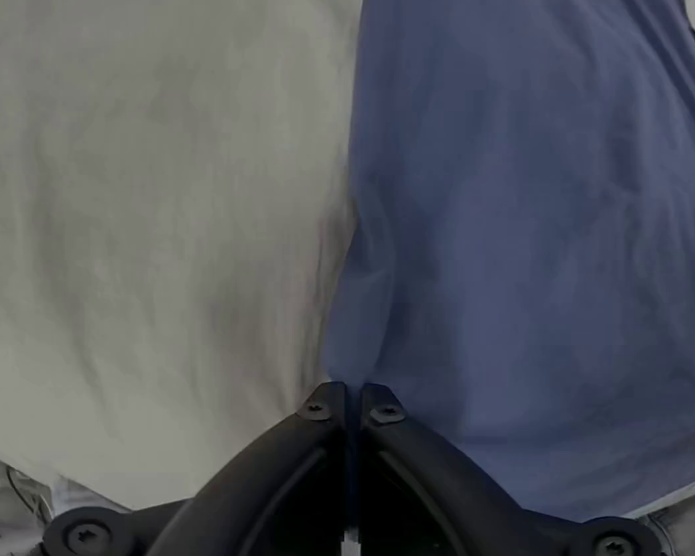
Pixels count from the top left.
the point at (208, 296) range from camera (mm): 147
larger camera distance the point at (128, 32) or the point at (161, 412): point at (128, 32)
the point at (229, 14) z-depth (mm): 195
